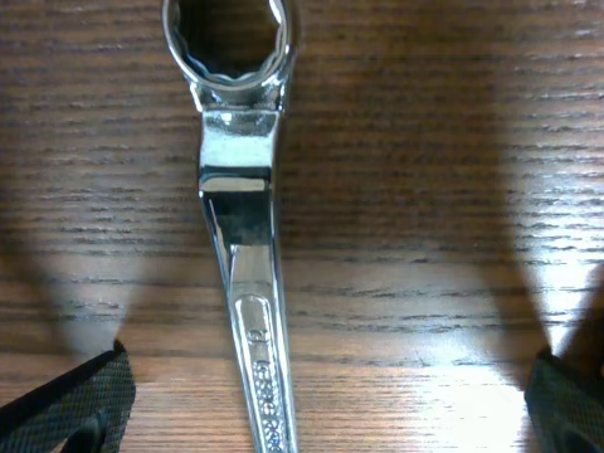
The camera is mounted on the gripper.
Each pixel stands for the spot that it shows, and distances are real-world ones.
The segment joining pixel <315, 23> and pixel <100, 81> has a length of 0.038 m.
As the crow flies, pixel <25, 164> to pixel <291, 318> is 0.060 m.
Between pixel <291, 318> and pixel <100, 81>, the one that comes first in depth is pixel <100, 81>.
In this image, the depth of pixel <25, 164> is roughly 0.079 m.
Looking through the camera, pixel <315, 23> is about 0.064 m away.
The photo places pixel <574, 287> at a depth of 0.082 m.
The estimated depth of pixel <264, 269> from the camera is 0.081 m.
